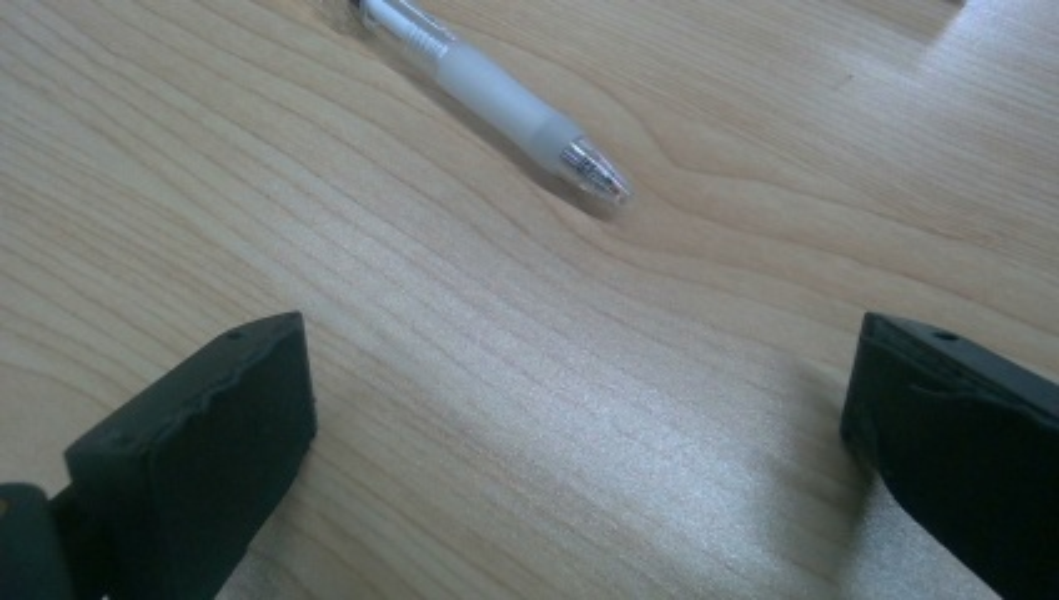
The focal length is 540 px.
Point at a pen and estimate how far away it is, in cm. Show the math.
Position in the image: (500, 93)
Opposite edges: (476, 113), (507, 74)
Apparent size = √((507 − 476)² + (113 − 74)²) = 50 px
Real size ≈ 1.1 cm
Distance = focal length × real size ÷ apparent size = 540 × 1.1 ÷ 50 = 11.9 cm
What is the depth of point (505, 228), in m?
0.12
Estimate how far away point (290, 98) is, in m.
0.13
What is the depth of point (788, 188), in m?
0.12
